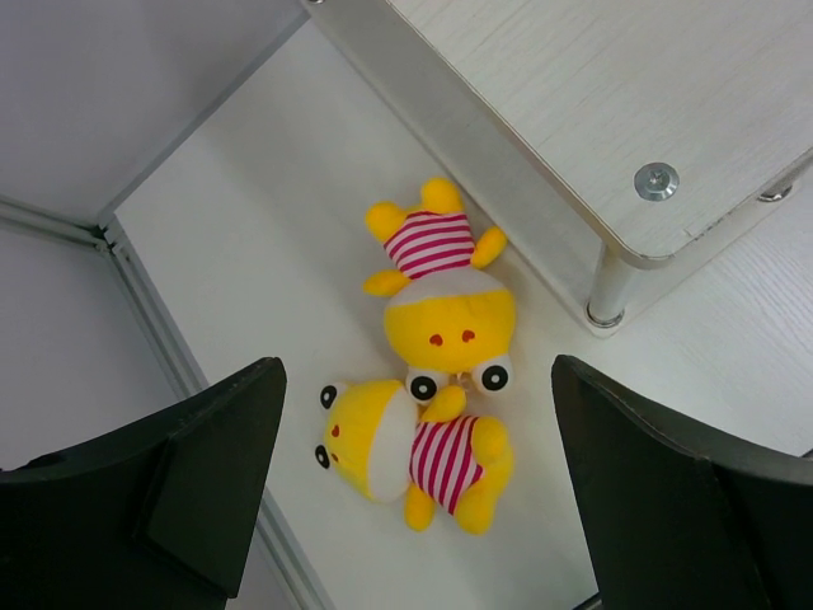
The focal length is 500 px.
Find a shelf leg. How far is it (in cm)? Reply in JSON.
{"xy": [616, 280], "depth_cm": 25.3}
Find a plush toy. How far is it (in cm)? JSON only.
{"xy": [447, 458], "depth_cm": 42.4}
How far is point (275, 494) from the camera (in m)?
0.549
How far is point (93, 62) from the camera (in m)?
0.542
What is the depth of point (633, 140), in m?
0.149
